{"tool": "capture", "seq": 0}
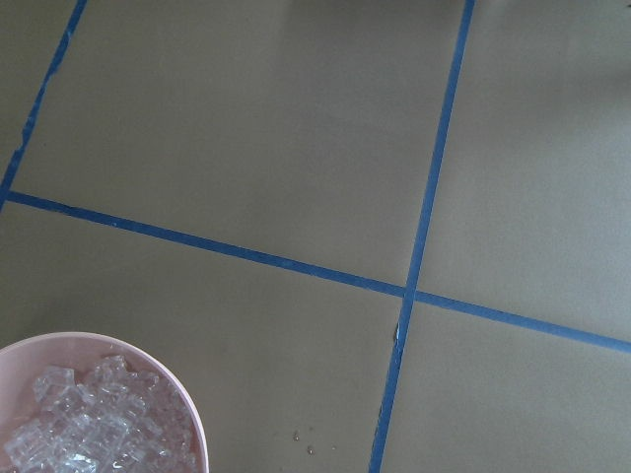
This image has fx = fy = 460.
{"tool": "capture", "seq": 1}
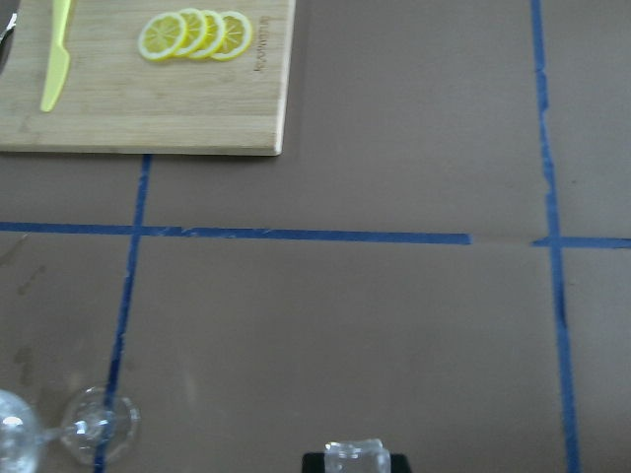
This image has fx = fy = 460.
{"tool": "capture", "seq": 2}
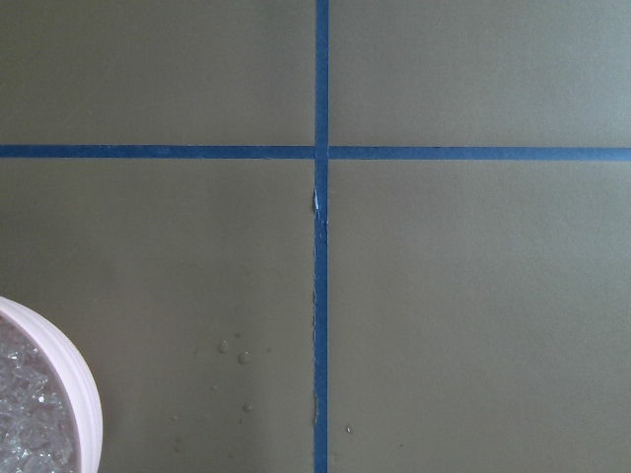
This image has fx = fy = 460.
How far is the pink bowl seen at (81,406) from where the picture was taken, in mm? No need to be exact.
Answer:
253
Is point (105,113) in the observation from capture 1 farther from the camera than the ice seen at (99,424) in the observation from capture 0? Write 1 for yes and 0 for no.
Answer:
1
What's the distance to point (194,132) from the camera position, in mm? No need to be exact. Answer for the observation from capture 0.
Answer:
458
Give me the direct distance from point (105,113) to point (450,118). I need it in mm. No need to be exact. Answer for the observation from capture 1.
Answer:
355
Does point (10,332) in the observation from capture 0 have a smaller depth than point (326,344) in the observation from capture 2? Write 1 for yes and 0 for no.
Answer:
0
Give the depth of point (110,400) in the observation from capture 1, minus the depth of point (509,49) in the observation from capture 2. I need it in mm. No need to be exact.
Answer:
60
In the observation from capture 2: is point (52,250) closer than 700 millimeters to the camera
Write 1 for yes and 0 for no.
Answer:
1
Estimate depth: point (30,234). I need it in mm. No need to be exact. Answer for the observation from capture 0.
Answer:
430
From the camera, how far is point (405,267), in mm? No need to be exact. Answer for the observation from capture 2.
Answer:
345
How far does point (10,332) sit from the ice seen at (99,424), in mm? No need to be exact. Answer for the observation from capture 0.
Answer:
133
